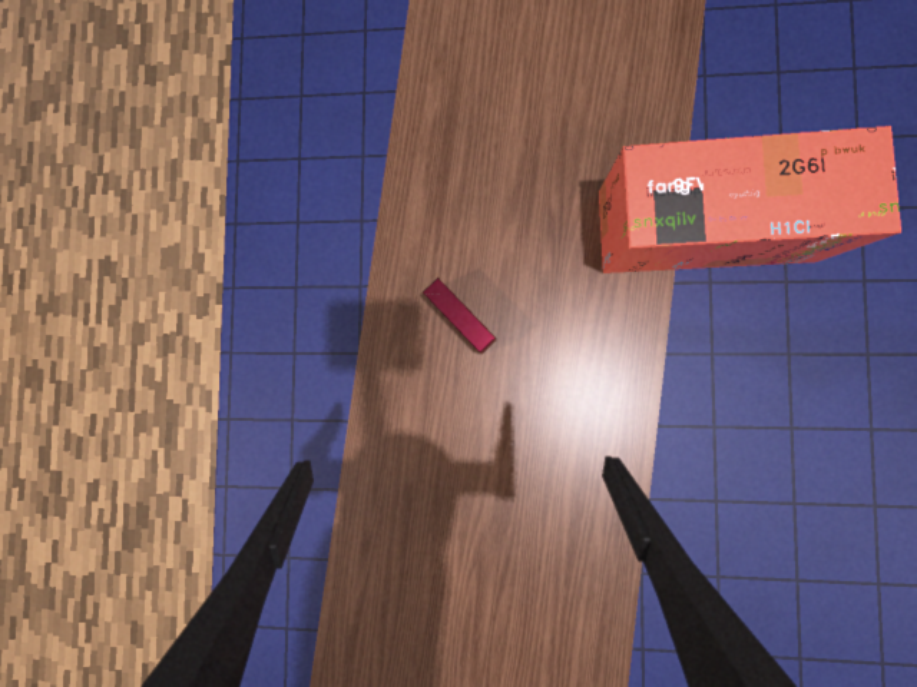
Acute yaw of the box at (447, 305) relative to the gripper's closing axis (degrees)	47°
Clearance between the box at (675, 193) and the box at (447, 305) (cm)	8.6 cm
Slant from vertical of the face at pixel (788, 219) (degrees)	90°
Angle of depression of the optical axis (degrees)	84°
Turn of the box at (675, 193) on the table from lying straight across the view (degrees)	2°
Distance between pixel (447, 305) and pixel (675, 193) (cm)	14.5 cm
